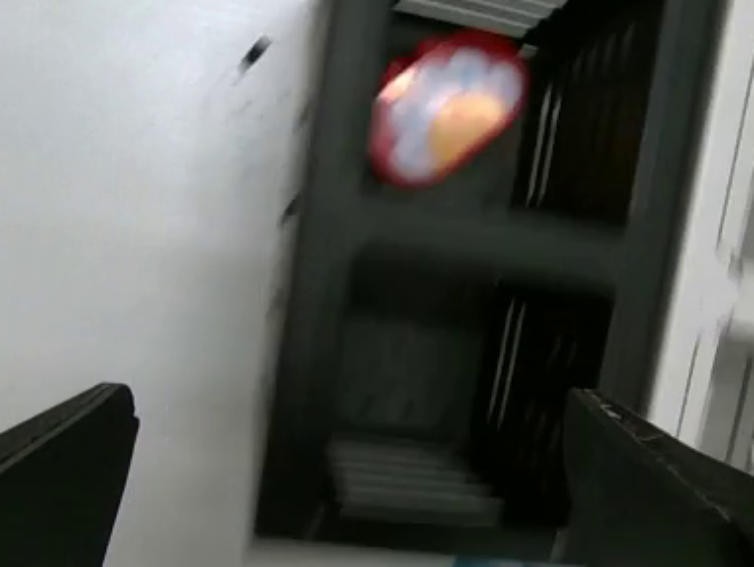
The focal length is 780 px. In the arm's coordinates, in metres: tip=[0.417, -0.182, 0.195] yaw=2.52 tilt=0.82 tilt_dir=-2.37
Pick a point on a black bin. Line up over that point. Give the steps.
Black bin: pixel (451, 305)
Spot straight below the gripper: (312, 363)
Gap right in the image ≈ 0.069 m
Gap up in the image ≈ 0.008 m
Image right, in the arm's axes = (cos(yaw), sin(yaw)) = (cos(2.52), sin(2.52)) = (-0.813, 0.582)
Image up, in the arm's axes = (-sin(yaw), cos(yaw)) = (-0.582, -0.813)
Move = gap right · image right + gap up · image up = 0.069 · (-0.813, 0.582) + 0.008 · (-0.582, -0.813) = (-0.061, 0.034) m
Target = tip + move = (0.417, -0.182) + (-0.061, 0.034) = (0.356, -0.148) m
Distance to move = √((-0.061)² + 0.034²) = 0.070 m
Already lined up (within 0.02 m)? 0.070 ≥ 0.02, so no
